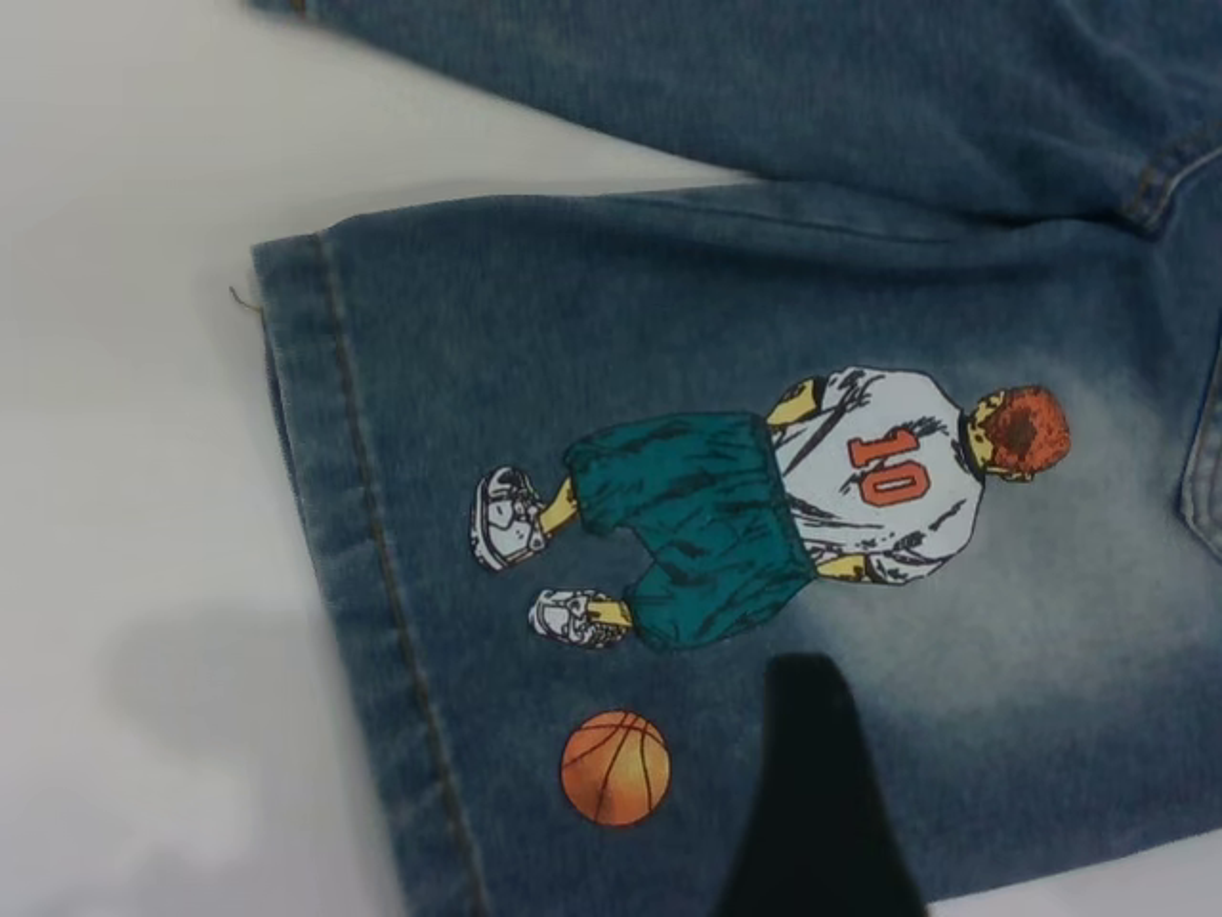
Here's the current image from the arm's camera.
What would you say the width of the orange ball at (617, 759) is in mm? 24
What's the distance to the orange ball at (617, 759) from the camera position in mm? 265
